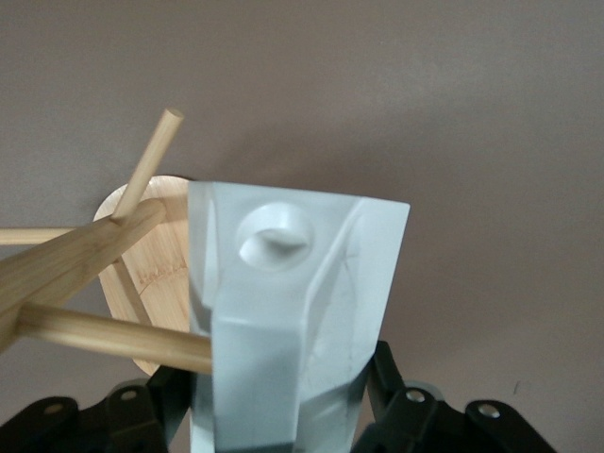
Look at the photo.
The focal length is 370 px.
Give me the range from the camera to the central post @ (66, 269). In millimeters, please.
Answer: 139 mm.
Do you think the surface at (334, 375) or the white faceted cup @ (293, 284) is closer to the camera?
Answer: The white faceted cup @ (293, 284).
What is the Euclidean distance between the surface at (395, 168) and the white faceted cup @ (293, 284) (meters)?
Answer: 0.321 m.
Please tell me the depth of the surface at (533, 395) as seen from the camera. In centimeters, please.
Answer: 48.6 cm.
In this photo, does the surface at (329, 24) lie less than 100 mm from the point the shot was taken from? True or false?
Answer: False.
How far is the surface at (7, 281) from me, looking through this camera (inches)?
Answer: 4.2 in.
